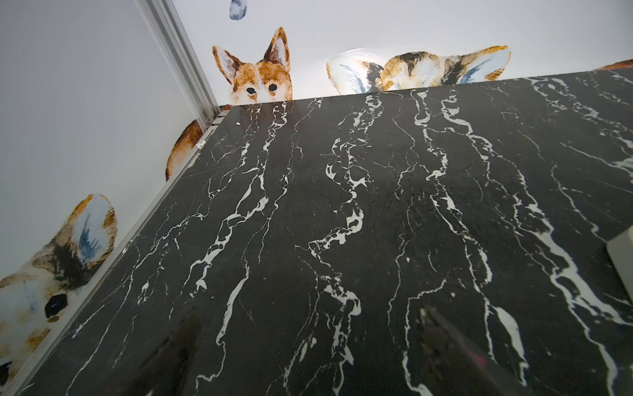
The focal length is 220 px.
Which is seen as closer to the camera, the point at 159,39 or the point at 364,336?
the point at 364,336

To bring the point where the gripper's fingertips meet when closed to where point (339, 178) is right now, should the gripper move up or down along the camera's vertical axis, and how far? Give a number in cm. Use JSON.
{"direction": "up", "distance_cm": 6.7}

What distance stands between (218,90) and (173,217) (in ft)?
0.994

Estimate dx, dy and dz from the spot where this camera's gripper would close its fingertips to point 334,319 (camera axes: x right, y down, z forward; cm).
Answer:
(1.8, 3.5, 6.6)

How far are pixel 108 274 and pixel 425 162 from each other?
13.81 inches

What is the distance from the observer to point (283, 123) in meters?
0.363

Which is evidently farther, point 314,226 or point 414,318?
point 314,226

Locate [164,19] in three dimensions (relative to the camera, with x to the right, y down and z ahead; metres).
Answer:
(-0.234, -0.262, 0.357)

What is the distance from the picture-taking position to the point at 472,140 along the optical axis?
26.1cm

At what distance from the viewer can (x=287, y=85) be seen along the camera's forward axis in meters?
0.435

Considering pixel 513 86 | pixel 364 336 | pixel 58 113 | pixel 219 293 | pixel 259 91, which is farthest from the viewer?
pixel 259 91

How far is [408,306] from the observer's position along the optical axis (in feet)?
0.520

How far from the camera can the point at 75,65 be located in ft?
0.837

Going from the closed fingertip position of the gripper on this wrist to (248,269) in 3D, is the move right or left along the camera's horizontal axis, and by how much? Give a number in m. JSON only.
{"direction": "left", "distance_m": 0.056}

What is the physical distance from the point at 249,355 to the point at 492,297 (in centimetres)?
17.3

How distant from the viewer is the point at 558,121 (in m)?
0.258

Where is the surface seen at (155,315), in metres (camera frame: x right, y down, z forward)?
(-0.129, 0.096, 0.185)

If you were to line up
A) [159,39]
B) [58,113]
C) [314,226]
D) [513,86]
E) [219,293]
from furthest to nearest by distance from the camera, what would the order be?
1. [159,39]
2. [513,86]
3. [58,113]
4. [314,226]
5. [219,293]

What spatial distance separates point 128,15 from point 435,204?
0.462m

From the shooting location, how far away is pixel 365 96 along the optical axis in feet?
1.230

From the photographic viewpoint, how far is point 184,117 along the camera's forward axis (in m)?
0.411

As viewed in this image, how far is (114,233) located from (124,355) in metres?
0.187

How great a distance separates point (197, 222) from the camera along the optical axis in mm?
248

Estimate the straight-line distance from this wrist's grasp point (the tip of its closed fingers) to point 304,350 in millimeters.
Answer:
27

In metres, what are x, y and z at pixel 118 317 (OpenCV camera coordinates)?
(-0.164, 0.100, 0.190)

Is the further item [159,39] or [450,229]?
[159,39]

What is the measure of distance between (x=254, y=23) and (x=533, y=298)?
47.6cm
